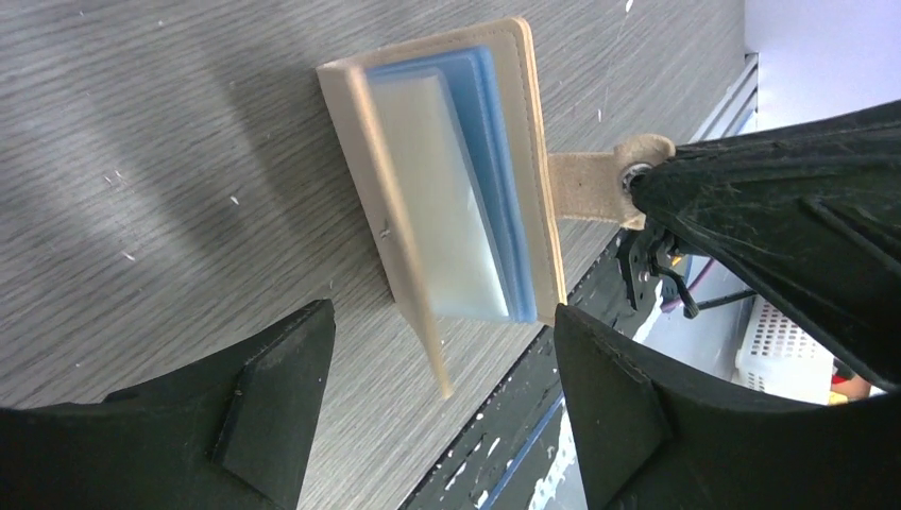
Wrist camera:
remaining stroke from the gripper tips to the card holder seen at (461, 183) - 3.0 cm.
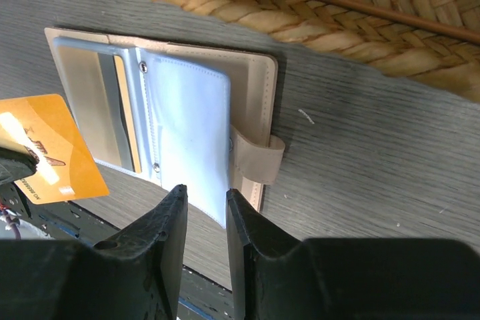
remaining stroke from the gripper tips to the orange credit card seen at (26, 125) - 3.2 cm.
